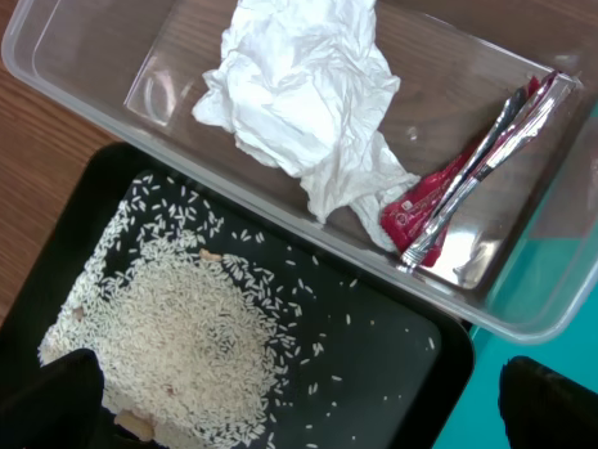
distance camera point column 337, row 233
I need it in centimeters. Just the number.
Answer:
28
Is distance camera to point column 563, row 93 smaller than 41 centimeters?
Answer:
yes
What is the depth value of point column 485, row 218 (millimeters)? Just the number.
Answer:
275
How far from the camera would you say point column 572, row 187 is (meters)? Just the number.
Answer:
0.23
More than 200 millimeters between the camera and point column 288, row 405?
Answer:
yes
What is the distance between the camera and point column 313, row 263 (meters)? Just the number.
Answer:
0.29
